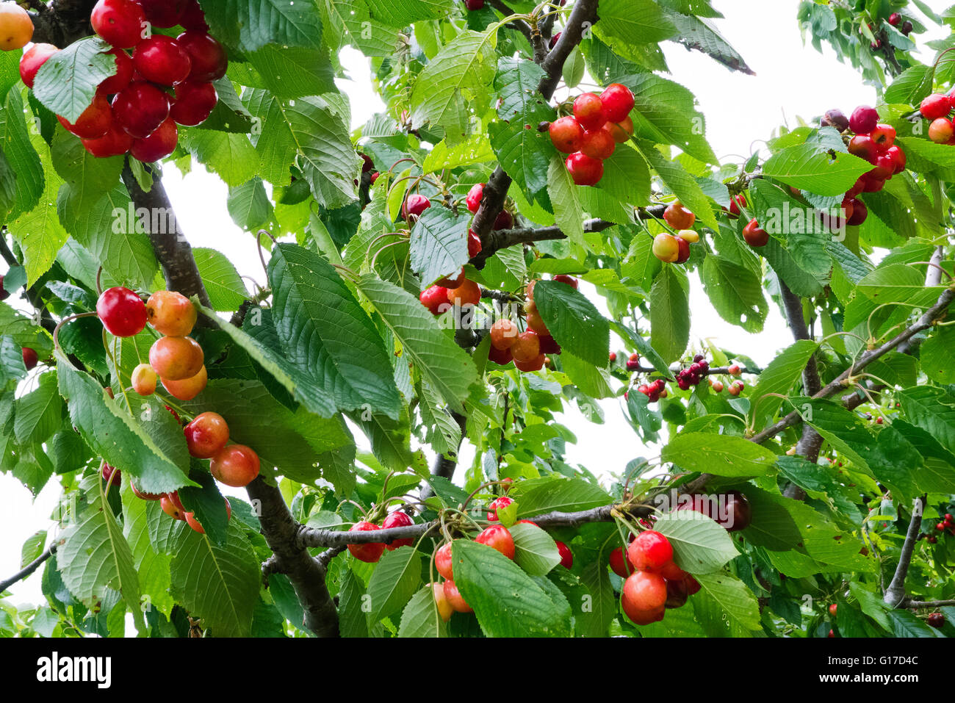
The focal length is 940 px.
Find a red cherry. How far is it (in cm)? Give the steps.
Pixel: (140, 109)
Endpoints: (115, 118), (168, 98)
Apparent span = √((168 - 115)² + (118 - 98)²) = 57 px
Actual span ≈ 2.5 cm
Distance from the camera = focal length × actual span / apparent span = 940 × 2.5 / 57 = 41.2 cm
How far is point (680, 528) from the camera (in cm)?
56.8
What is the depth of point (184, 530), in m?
0.565
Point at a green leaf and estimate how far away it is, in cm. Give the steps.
Pixel: (330, 331)
Endpoints: (274, 247), (392, 417)
Apparent span = √((392 - 274)² + (417 - 247)²) = 207 px
Actual span ≈ 10.7 cm
Distance from the camera = focal length × actual span / apparent span = 940 × 10.7 / 207 = 48.6 cm
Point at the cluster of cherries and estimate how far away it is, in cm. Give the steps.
Pixel: (177, 378)
Endpoints: (127, 289), (230, 485)
Apparent span = √((230 - 127)² + (485 - 289)²) = 221 px
Actual span ≈ 11.0 cm
Distance from the camera = focal length × actual span / apparent span = 940 × 11.0 / 221 = 46.8 cm
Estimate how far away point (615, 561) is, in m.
0.665
